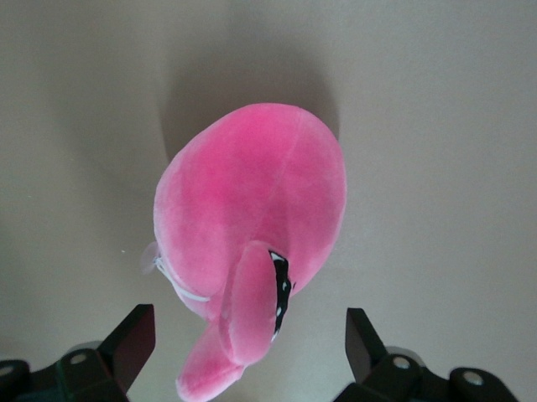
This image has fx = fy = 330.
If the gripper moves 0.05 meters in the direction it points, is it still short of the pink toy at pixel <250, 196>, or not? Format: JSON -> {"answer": false}
